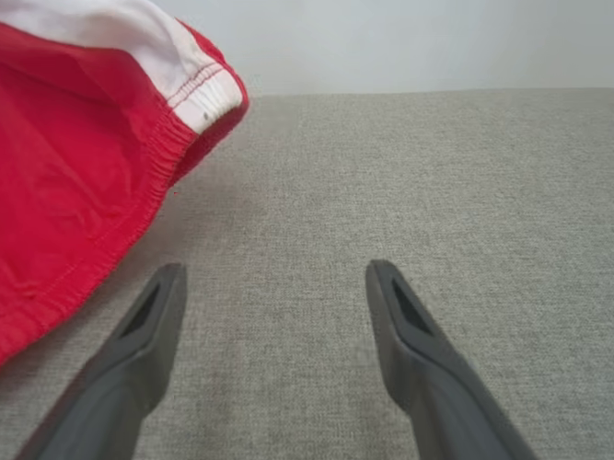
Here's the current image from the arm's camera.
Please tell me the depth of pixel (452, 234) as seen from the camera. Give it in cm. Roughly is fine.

~20cm

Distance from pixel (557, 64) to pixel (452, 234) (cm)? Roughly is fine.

~40cm

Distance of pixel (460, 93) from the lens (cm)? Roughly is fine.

~35cm

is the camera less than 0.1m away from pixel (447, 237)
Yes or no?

No

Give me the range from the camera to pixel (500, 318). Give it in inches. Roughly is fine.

~7in

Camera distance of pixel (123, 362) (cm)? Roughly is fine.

~8cm

